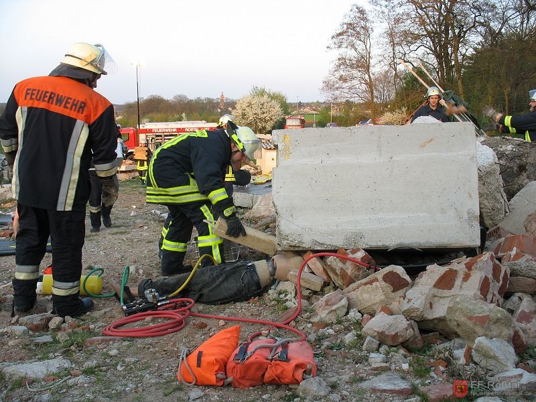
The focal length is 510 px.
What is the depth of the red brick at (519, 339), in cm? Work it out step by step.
Opposite edges: (515, 328), (521, 352)
Actual span: about 15.0 cm
Span in pixels = sqrt((521 - 515)^2 + (352 - 328)^2) = 25 px
Depth = focal length * actual span / span in pixels = 510 * 15.0 / 25 = 306.0 cm
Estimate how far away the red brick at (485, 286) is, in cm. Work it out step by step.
Opposite edges: (487, 276), (483, 299)
Actual span: about 15.0 cm
Span in pixels = sqrt((487 - 483)^2 + (299 - 276)^2) = 23 px
Depth = focal length * actual span / span in pixels = 510 * 15.0 / 23 = 332.6 cm
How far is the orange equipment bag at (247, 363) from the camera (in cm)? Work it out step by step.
Opposite edges: (256, 339), (256, 386)
Actual span: about 25.6 cm
Span in pixels = 386 - 339 = 47 px
Depth = focal length * actual span / span in pixels = 510 * 25.6 / 47 = 277.8 cm
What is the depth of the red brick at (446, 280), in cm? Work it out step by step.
Opposite edges: (433, 287), (457, 270)
Actual span: about 19.8 cm
Span in pixels = sqrt((457 - 433)^2 + (287 - 270)^2) = 29 px
Depth = focal length * actual span / span in pixels = 510 * 19.8 / 29 = 348.2 cm
